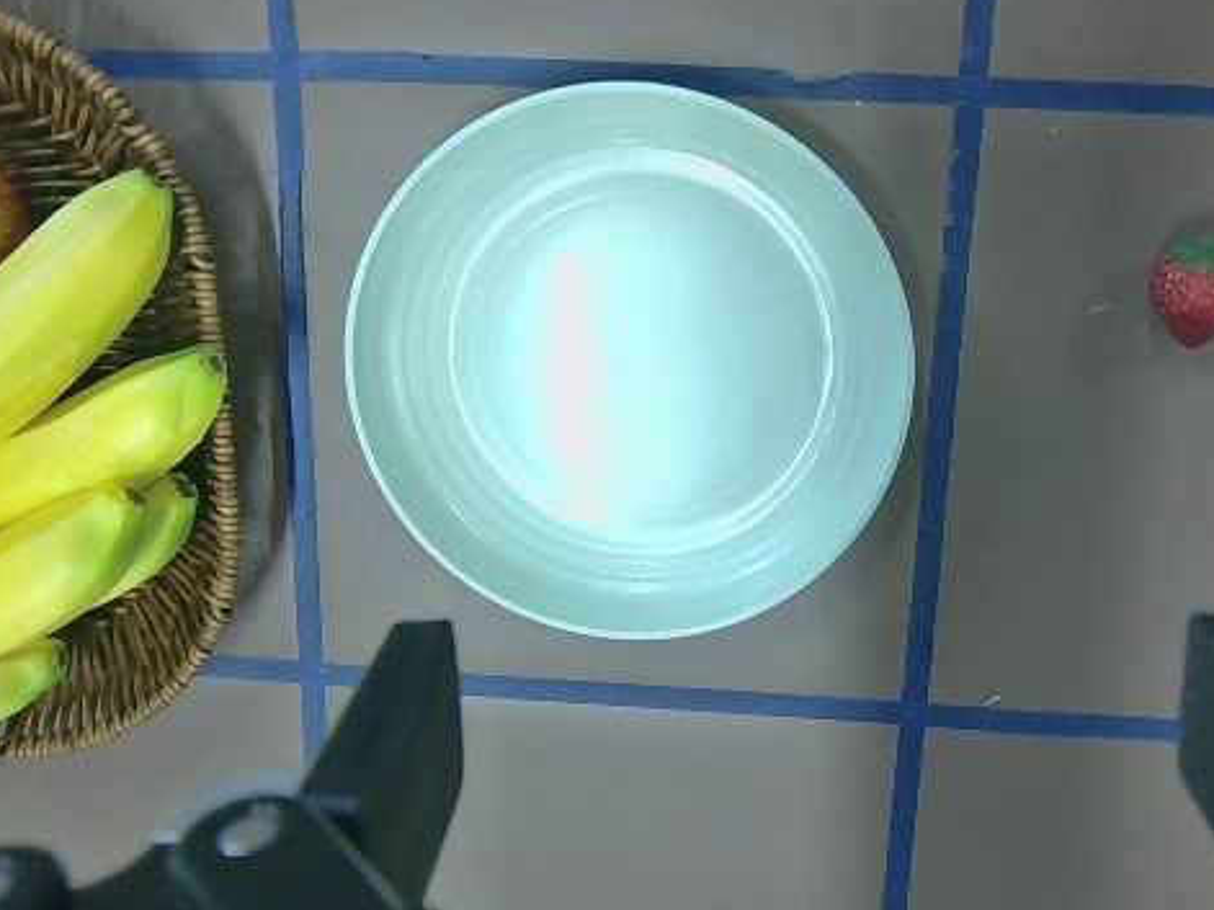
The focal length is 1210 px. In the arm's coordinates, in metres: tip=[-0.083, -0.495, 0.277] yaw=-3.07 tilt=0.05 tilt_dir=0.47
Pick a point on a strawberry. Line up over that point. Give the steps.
Strawberry: at (1202, 279)
Spot straight below the gripper: (814, 292)
Gap right in the picture: about 0.127 m
Gap up in the picture: about 0.006 m
Picture right, in the arm's axes = (cos(yaw), sin(yaw)) = (cos(-3.07), sin(-3.07)) = (-0.997, -0.072)
Picture up, in the arm's axes = (-sin(yaw), cos(yaw)) = (0.072, -0.997)
Move = gap right * picture right + gap up * picture up = 0.127 * (-0.997, -0.072) + 0.006 * (0.072, -0.997) = (-0.126, -0.015) m
Target = tip + move = (-0.083, -0.495) + (-0.126, -0.015) = (-0.209, -0.510) m
Length of the move = sqrt((-0.126)^2 + (-0.015)^2) = 0.127 m
Lined up before moving (within 0.02 m)? 0.127 >= 0.02, so no
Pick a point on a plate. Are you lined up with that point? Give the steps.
Plate: at (627, 323)
Spot straight below the gripper: (814, 292)
Gap right in the picture: about -0.067 m
Gap up in the picture: about -0.011 m
Picture right, in the arm's axes = (cos(yaw), sin(yaw)) = (cos(-3.07), sin(-3.07)) = (-0.997, -0.072)
Picture up, in the arm's axes = (-sin(yaw), cos(yaw)) = (0.072, -0.997)
Move = gap right * picture right + gap up * picture up = -0.067 * (-0.997, -0.072) + (-0.011) * (0.072, -0.997) = (0.066, 0.016) m
Target = tip + move = (-0.083, -0.495) + (0.066, 0.016) = (-0.017, -0.479) m
Length of the move = sqrt(0.066^2 + 0.016^2) = 0.068 m
Lined up (within 0.02 m)? 0.068 >= 0.02, so no
